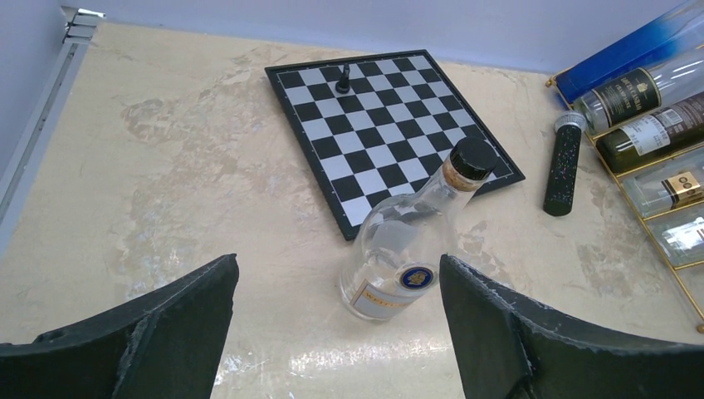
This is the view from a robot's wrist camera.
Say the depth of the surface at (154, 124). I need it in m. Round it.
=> Approximately 0.48 metres
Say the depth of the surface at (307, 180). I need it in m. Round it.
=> Approximately 0.49 metres
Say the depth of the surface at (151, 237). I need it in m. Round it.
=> Approximately 0.40 metres
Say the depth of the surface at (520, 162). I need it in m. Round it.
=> Approximately 0.61 metres
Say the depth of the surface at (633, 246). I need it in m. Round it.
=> Approximately 0.56 metres
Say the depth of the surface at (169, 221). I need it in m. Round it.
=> Approximately 0.42 metres
